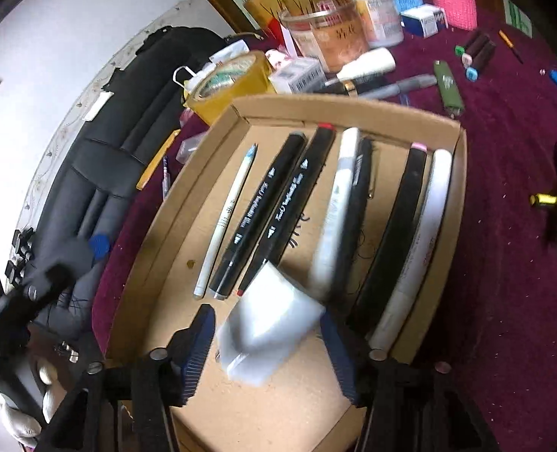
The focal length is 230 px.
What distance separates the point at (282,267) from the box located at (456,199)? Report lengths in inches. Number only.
4.6
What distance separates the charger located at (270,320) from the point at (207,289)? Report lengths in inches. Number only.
3.5
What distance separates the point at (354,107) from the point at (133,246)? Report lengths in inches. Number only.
11.1
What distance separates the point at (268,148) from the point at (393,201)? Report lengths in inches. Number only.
4.7
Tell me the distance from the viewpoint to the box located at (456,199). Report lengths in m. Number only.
0.099
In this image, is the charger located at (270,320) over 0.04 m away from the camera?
yes
